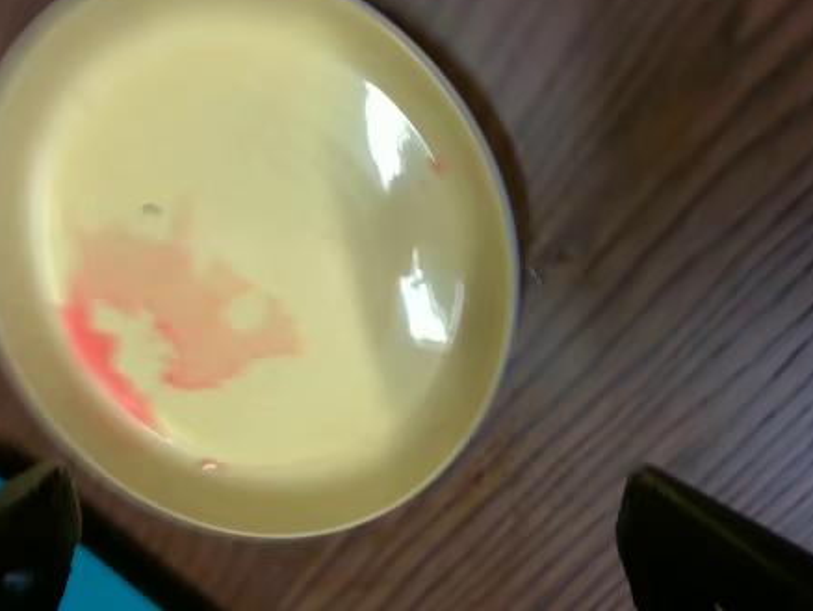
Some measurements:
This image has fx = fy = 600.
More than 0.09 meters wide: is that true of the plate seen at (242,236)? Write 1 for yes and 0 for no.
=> 1
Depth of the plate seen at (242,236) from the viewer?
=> About 19.1 centimeters.
